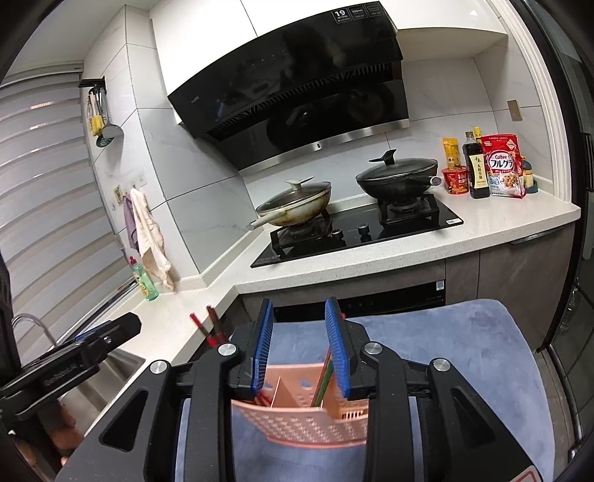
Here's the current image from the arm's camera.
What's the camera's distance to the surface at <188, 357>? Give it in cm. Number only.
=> 50.9
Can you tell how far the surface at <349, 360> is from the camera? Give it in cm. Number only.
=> 7.3
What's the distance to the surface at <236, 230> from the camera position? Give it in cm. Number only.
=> 108.9
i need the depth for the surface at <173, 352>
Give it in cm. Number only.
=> 49.3
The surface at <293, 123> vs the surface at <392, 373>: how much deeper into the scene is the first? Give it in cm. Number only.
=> 84.2
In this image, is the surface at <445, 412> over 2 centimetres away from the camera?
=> Yes.
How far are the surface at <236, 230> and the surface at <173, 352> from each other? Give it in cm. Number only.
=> 69.7
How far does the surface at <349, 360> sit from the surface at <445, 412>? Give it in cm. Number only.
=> 3.9
